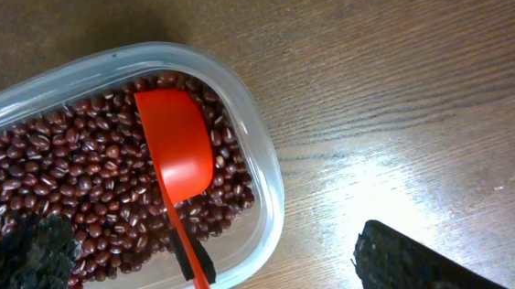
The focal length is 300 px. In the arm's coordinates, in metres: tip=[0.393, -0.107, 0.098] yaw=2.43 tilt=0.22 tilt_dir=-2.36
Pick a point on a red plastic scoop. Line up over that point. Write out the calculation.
Red plastic scoop: at (177, 133)
Spot straight below the gripper: (218, 167)
Error right in the picture: about -0.020 m
Error up in the picture: about 0.020 m
Picture right, in the arm's axes = (cos(yaw), sin(yaw)) = (cos(2.43), sin(2.43)) = (-0.757, 0.653)
Picture up, in the arm's axes = (-sin(yaw), cos(yaw)) = (-0.653, -0.757)
Move = error right * picture right + error up * picture up = -0.020 * (-0.757, 0.653) + 0.020 * (-0.653, -0.757) = (0.002, -0.028) m
Target = tip + move = (0.393, -0.107) + (0.002, -0.028) = (0.395, -0.135) m
Length of the move = sqrt(0.002^2 + (-0.028)^2) = 0.028 m
Already lined up (within 0.02 m)? 0.028 >= 0.02, so no
